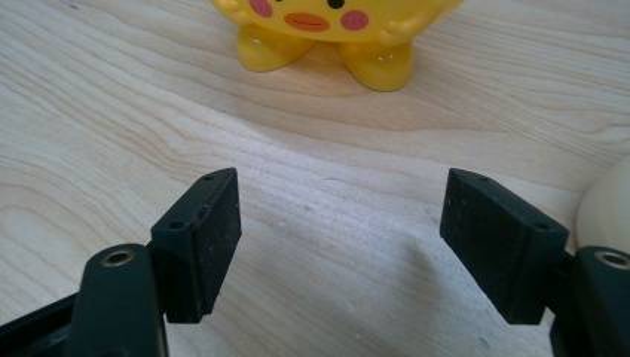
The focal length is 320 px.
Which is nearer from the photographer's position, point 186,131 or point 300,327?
point 300,327

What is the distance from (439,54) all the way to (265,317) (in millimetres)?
147

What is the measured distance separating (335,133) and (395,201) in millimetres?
40

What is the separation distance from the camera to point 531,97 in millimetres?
149

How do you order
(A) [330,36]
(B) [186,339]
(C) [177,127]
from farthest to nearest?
(C) [177,127]
(A) [330,36]
(B) [186,339]

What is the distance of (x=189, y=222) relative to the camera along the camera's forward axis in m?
0.067

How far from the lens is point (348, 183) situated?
0.129 meters

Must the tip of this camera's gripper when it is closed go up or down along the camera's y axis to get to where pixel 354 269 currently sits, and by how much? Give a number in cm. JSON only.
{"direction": "down", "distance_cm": 2.5}

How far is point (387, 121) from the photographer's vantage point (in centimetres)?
14.4

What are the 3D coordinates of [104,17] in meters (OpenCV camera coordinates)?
(-0.123, -0.094, 0.188)

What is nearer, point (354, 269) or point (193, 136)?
point (354, 269)

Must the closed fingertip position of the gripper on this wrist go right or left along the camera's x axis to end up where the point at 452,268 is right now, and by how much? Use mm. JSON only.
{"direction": "right", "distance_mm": 39}

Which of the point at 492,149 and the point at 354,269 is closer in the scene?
the point at 354,269

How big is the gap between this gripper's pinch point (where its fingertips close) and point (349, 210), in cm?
1.3

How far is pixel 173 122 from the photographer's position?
5.78 inches

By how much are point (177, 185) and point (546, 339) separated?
139mm

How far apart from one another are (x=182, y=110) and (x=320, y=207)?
0.081 m

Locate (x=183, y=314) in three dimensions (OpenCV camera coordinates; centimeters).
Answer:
(-2.8, 2.9, 6.8)

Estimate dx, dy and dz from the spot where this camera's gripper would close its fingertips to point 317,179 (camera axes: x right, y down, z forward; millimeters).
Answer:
(-8, -6, 18)

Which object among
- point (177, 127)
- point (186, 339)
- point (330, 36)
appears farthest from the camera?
point (177, 127)

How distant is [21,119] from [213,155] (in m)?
0.097

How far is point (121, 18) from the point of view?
0.187 meters

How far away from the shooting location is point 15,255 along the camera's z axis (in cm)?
11.8

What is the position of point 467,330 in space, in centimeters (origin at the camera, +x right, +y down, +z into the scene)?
(4.8, 4.8, 10.2)

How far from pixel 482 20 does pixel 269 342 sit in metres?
0.191

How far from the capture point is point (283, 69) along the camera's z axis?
162 millimetres

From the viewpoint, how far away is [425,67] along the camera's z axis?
160mm
